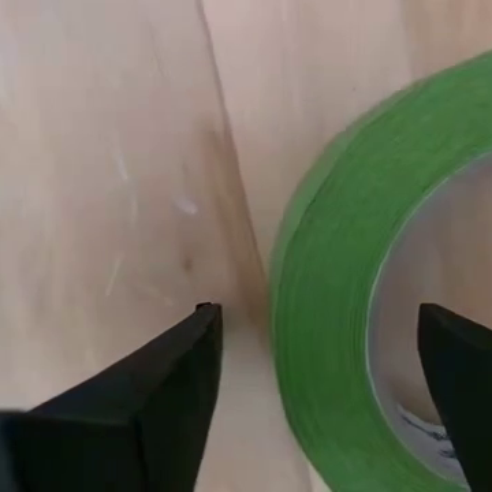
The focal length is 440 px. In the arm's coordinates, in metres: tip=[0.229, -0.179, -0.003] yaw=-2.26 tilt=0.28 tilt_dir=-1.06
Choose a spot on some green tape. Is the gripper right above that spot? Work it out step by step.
Green tape: pixel (485, 260)
Spot straight below the gripper: (324, 327)
Error right in the image: about 0.046 m
Error up in the image: about 0.015 m
Image right, in the arm's axes = (cos(yaw), sin(yaw)) = (cos(-2.26), sin(-2.26)) = (-0.636, -0.772)
Image up, in the arm's axes = (-sin(yaw), cos(yaw)) = (0.772, -0.636)
Move = error right * image right + error up * image up = 0.046 * (-0.636, -0.772) + 0.015 * (0.772, -0.636) = (-0.018, -0.045) m
Target = tip + move = (0.229, -0.179) + (-0.018, -0.045) = (0.211, -0.224) m
Length of the move = sqrt((-0.018)^2 + (-0.045)^2) = 0.048 m
Lined up (within 0.02 m)? 0.048 >= 0.02, so no
